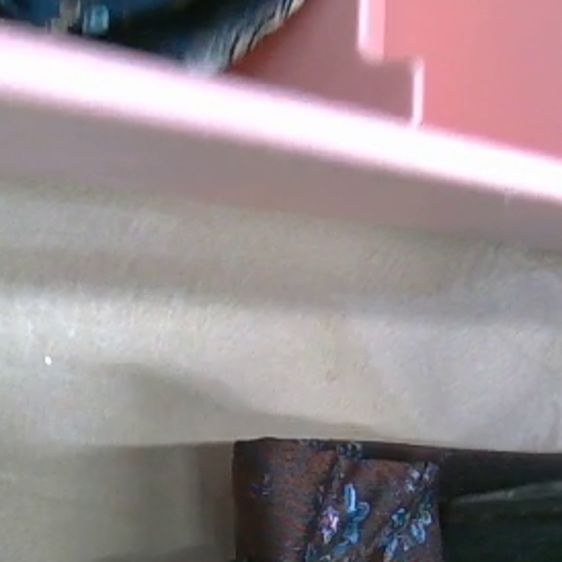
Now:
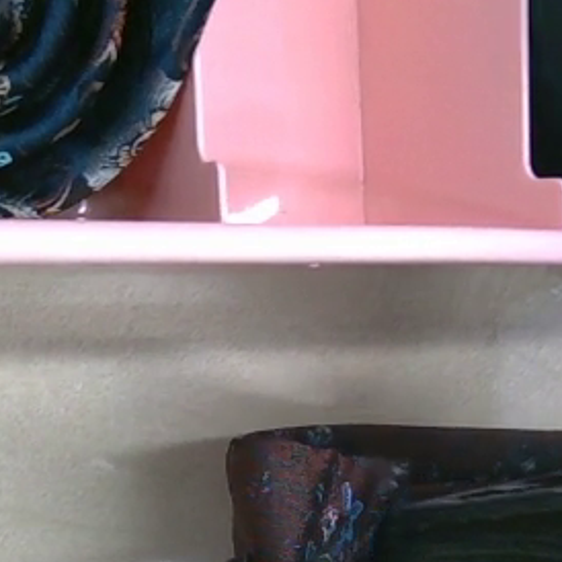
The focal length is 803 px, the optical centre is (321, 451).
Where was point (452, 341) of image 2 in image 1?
[444, 317]
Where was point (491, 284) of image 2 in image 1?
[481, 261]
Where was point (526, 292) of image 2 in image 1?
[510, 273]
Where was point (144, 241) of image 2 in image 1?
[363, 135]
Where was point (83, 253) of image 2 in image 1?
[299, 138]
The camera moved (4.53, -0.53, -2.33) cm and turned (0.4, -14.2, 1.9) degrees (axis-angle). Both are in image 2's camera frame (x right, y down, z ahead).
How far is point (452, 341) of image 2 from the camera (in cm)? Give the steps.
Match in image 1: (444, 317)
Lens distortion: small
With the camera's turn undone = (444, 317) rotated by (-0.4, 14.2, -1.9) degrees = (655, 306)
Disparity in x = 655 - 452 = 203 px
Pixels from centre = 655 - 321 = 334 px
Depth = (focal length · move right - pixels from centre · move ahead) / disparity = (803 · 4.53 - 334 · (-2.33)) / 203 = (3637.59 - (-778.22)) / 203 = 4415.81 / 203 = 21.8 cm
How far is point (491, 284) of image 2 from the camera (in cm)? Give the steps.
Match in image 1: (481, 261)
Lens distortion: small
With the camera's turn undone = (481, 261) rotated by (-0.4, 14.2, -1.9) degrees = (696, 242)
Disparity in x = 696 - 491 = 205 px
Pixels from centre = 696 - 321 = 375 px
Depth = (focal length · move right - pixels from centre · move ahead) / disparity = (803 · 4.53 - 375 · (-2.33)) / 205 = (3637.59 - (-873.75)) / 205 = 4511.34 / 205 = 22.0 cm
